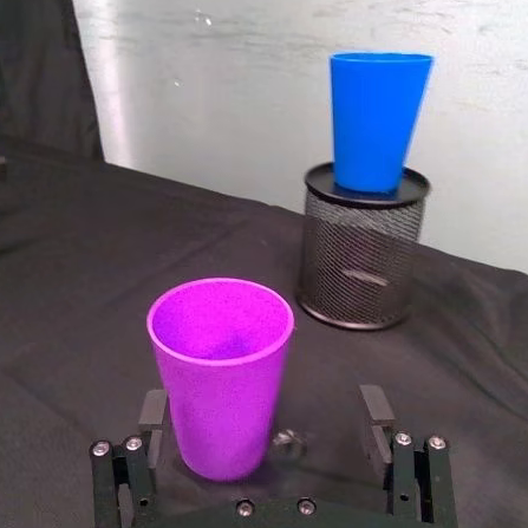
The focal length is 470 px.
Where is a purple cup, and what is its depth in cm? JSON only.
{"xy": [220, 331], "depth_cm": 23.7}
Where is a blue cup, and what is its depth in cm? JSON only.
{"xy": [377, 88], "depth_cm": 27.0}
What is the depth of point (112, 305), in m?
0.360
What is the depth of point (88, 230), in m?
0.477
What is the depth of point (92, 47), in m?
1.010
